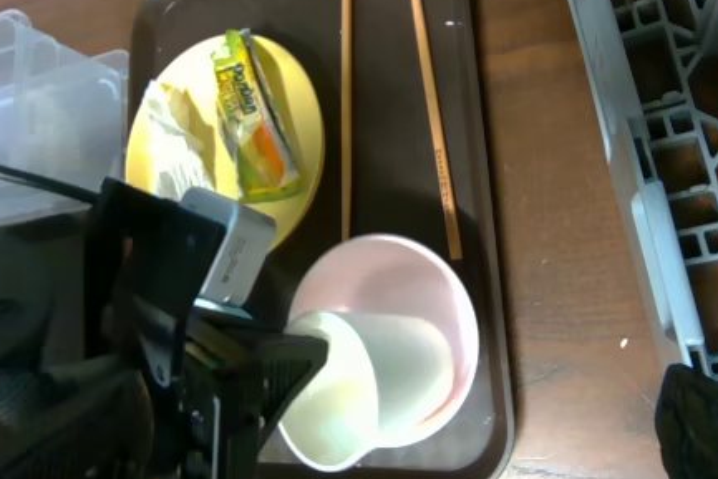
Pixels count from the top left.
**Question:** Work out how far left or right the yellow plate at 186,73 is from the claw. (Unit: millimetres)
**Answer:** 169 mm to the left

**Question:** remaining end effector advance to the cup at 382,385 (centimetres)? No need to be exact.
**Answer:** 12 cm

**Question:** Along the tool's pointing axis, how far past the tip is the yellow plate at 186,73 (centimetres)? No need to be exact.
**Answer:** 37 cm

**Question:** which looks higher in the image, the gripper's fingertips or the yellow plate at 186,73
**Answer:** the yellow plate at 186,73

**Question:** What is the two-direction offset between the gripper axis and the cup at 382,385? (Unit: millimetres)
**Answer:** 6 mm to the left, 104 mm down

